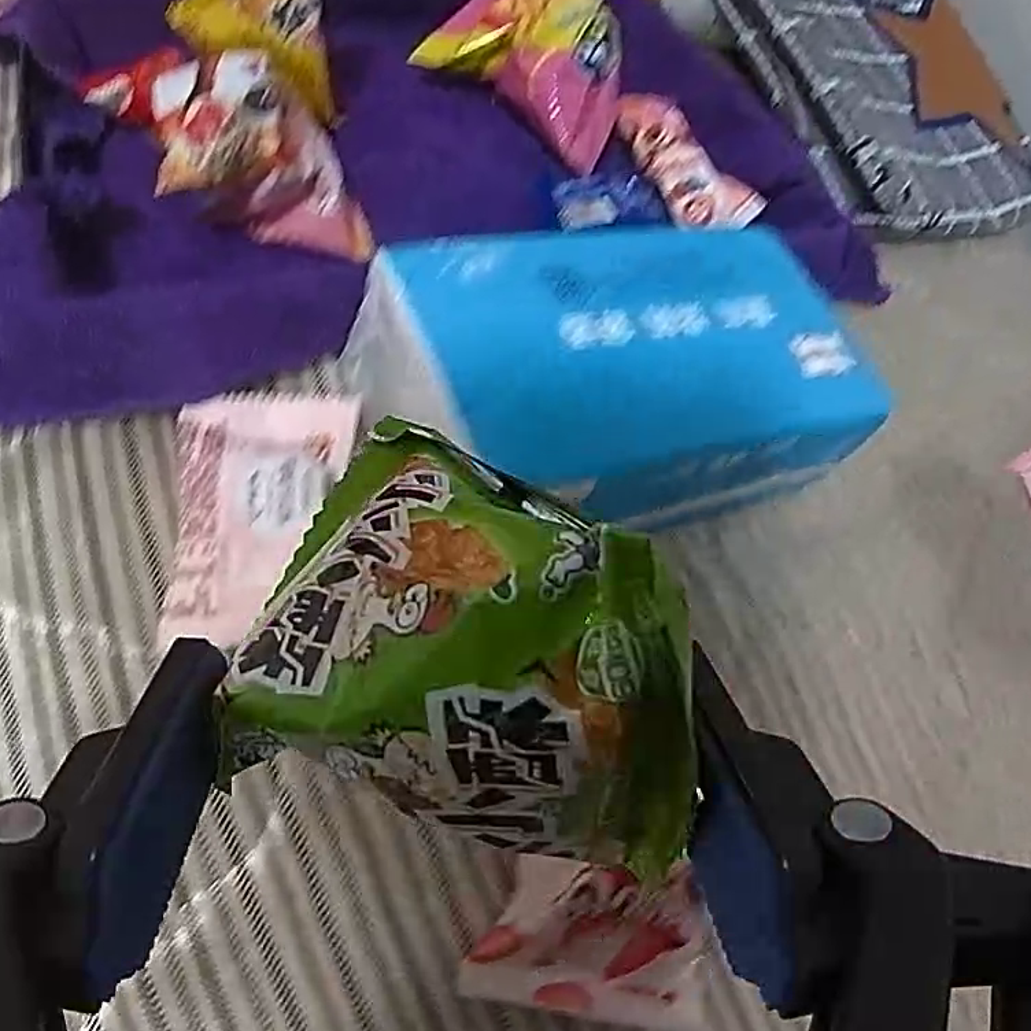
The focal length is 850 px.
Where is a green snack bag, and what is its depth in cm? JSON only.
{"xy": [468, 649], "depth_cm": 9.7}
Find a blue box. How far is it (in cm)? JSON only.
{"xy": [651, 376], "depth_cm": 22.4}
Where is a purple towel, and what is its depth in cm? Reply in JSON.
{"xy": [141, 326], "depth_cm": 22.6}
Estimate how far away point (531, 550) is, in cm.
10.2
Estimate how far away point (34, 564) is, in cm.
21.5
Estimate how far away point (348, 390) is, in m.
0.268
